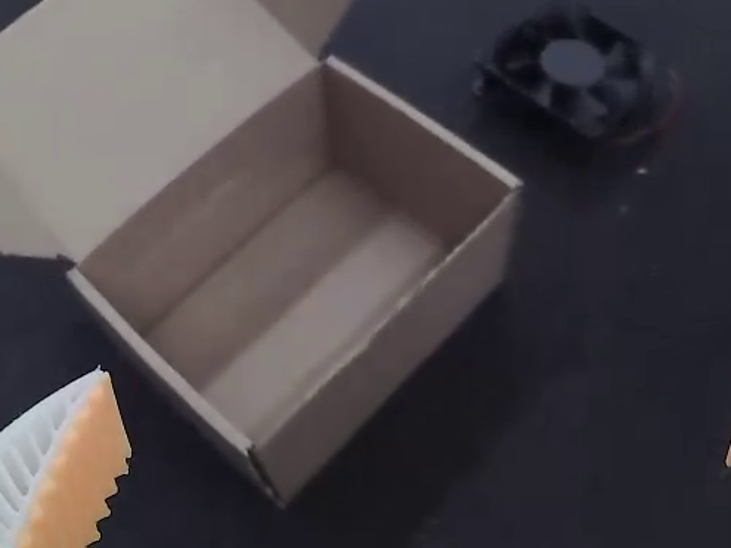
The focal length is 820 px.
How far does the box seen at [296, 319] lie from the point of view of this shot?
approx. 0.435 meters
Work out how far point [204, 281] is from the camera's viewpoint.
approx. 0.448 meters
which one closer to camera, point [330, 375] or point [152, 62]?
point [330, 375]
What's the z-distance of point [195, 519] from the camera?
approx. 0.382 meters
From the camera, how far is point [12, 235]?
approx. 0.306 meters
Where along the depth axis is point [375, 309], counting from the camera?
approx. 0.436 meters
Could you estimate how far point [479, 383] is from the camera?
approx. 0.414 meters
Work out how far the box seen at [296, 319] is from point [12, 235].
approx. 0.174 meters
